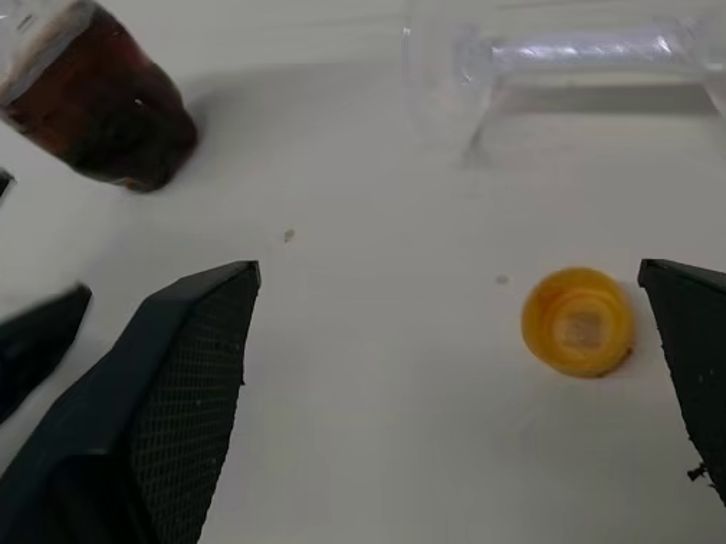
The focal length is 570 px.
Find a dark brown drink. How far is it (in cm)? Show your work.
Pixel: (85, 94)
Edges: (33, 46), (178, 166)
Size in pixels = √((178 - 33)² + (166 - 46)²) = 188 px
True size ≈ 8.5 cm
Depth = focal length · true size / size in pixels = 570 · 8.5 / 188 = 25.8 cm
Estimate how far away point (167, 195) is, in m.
0.296
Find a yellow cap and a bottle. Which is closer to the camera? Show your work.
Yellow cap: pixel (577, 317), depth ≈ 17.3 cm
Bottle: pixel (30, 45), depth ≈ 24.2 cm
Comparison: 17.3 < 24.2
Closer: yellow cap
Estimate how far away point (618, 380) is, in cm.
16.5
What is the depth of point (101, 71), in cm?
26.5
